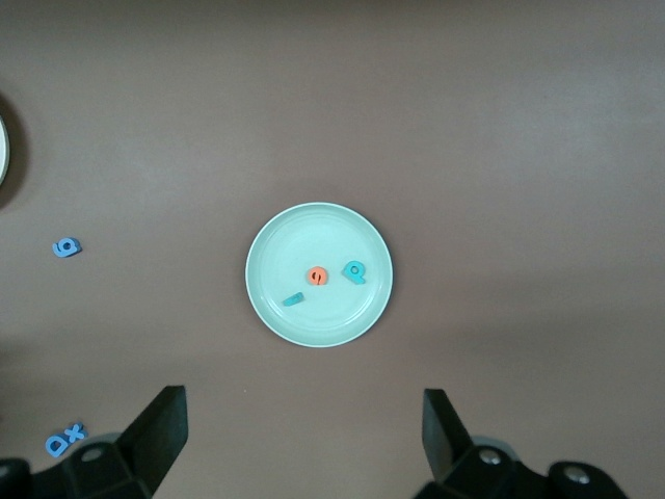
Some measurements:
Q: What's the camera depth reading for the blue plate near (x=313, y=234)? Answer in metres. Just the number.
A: 0.557
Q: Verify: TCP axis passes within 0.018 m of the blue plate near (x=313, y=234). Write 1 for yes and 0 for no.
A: 0
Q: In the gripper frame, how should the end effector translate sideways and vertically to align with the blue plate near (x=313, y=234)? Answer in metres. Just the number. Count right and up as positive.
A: (-0.016, 0.037)
